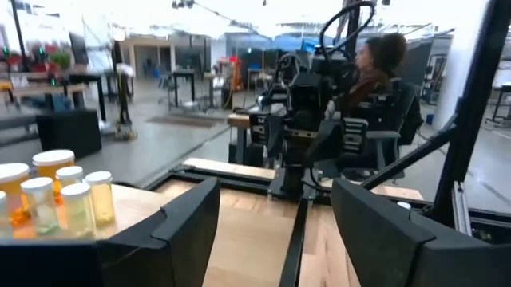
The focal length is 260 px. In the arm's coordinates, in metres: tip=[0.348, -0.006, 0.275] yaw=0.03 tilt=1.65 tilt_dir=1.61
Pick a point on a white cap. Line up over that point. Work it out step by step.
White cap: pixel (57, 156)
Spot straight below the gripper: below the picture
Offset right in the picture ~ -0.279 m
Offset up in the picture ~ 0.226 m
Picture right, in the arm's axes = (cos(yaw), sin(yaw)) = (cos(0.03), sin(0.03)) = (1.000, 0.030)
Picture up, in the arm's axes = (-sin(yaw), cos(yaw)) = (-0.030, 1.000)
Move = offset right * picture right + offset up * picture up = -0.279 * (1.000, 0.030) + 0.226 * (-0.030, 1.000) = (-0.286, 0.218) m
New position = tip + move = (0.348, -0.006) + (-0.286, 0.218) = (0.062, 0.212) m
Distance to move = sqrt((-0.286)**2 + 0.218**2) = 0.360 m
Lined up already (within 0.02 m)? 0.360 >= 0.02, so no
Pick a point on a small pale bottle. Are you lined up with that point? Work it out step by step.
Small pale bottle: pixel (37, 186)
Spot straight below the gripper: below the picture
Offset right in the picture ~ -0.245 m
Offset up in the picture ~ 0.151 m
Picture right, in the arm's axes = (cos(yaw), sin(yaw)) = (cos(0.03), sin(0.03)) = (1.000, 0.030)
Picture up, in the arm's axes = (-sin(yaw), cos(yaw)) = (-0.030, 1.000)
Move = offset right * picture right + offset up * picture up = -0.245 * (1.000, 0.030) + 0.151 * (-0.030, 1.000) = (-0.250, 0.144) m
New position = tip + move = (0.348, -0.006) + (-0.250, 0.144) = (0.098, 0.138) m
Distance to move = sqrt((-0.250)**2 + 0.144**2) = 0.289 m
Lined up (within 0.02 m)? 0.289 >= 0.02, so no
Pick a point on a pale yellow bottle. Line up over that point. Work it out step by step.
Pale yellow bottle: pixel (98, 178)
Spot straight below the gripper: below the picture
Offset right in the picture ~ -0.194 m
Offset up in the picture ~ 0.177 m
Picture right, in the arm's axes = (cos(yaw), sin(yaw)) = (cos(0.03), sin(0.03)) = (1.000, 0.030)
Picture up, in the arm's axes = (-sin(yaw), cos(yaw)) = (-0.030, 1.000)
Move = offset right * picture right + offset up * picture up = -0.194 * (1.000, 0.030) + 0.177 * (-0.030, 1.000) = (-0.199, 0.171) m
New position = tip + move = (0.348, -0.006) + (-0.199, 0.171) = (0.149, 0.165) m
Distance to move = sqrt((-0.199)**2 + 0.171**2) = 0.262 m
Lined up already (within 0.02 m)? 0.262 >= 0.02, so no
